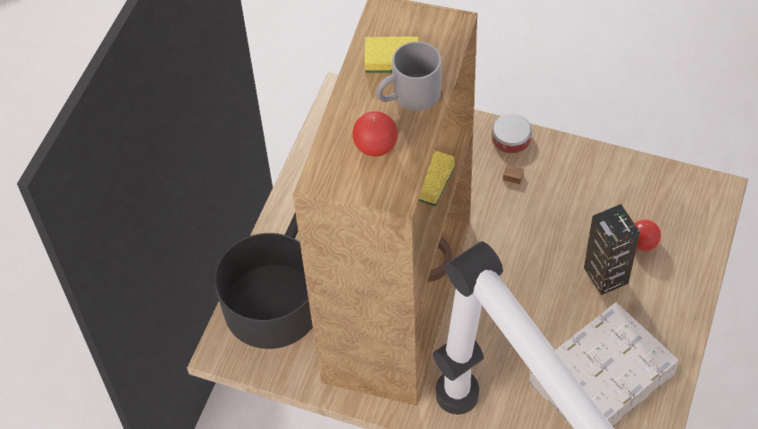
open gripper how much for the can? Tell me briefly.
I'd put it at 0.08 m.
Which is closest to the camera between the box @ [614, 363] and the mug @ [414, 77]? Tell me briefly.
The mug is the nearer one.
